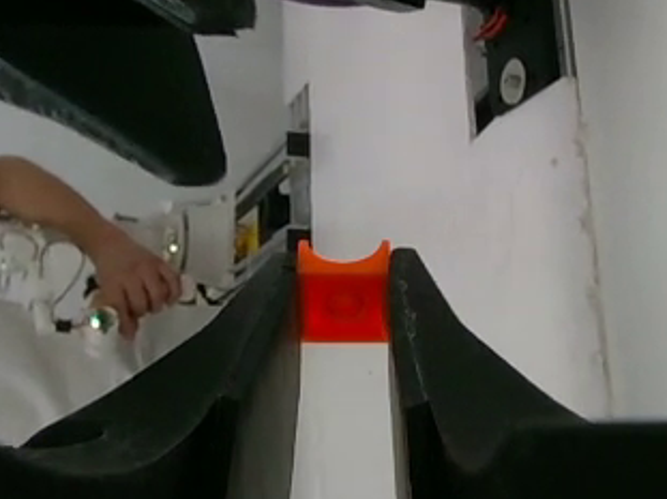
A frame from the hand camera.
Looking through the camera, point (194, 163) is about 193 mm away.
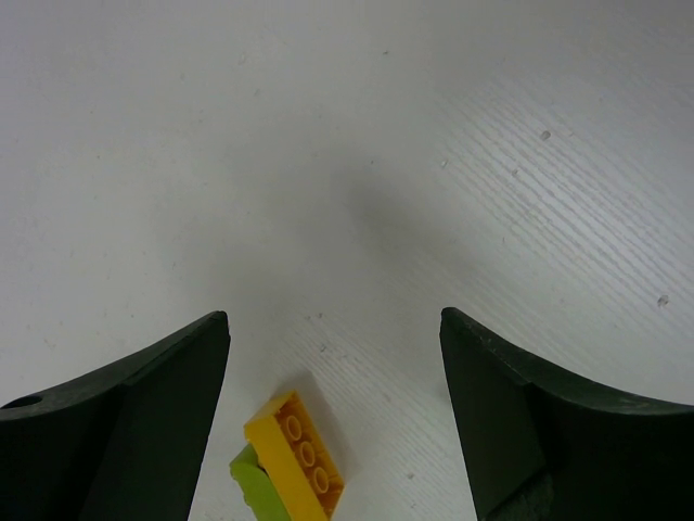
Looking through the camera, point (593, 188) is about 193 mm away.
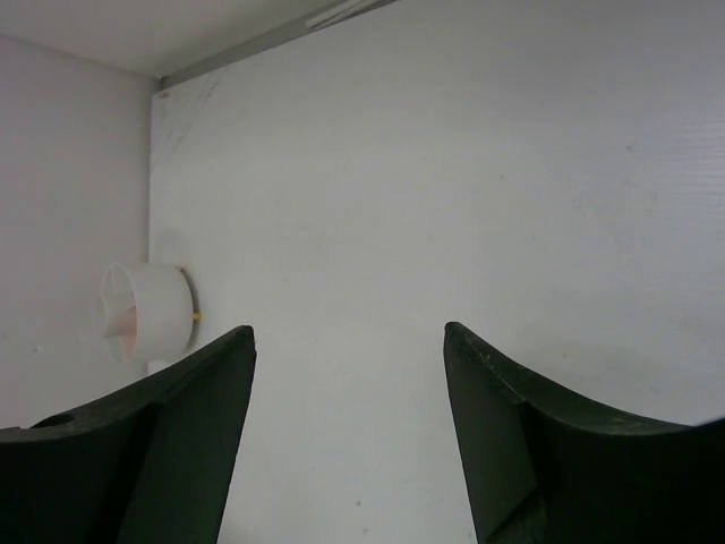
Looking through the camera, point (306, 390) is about 505 mm away.
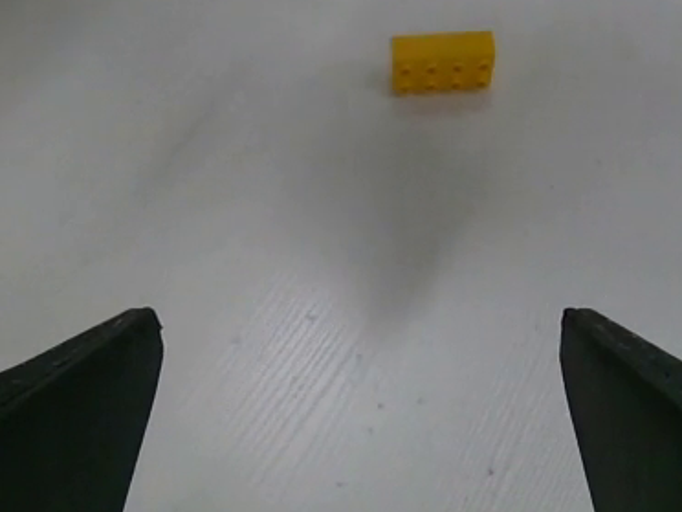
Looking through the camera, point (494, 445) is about 351 mm away.
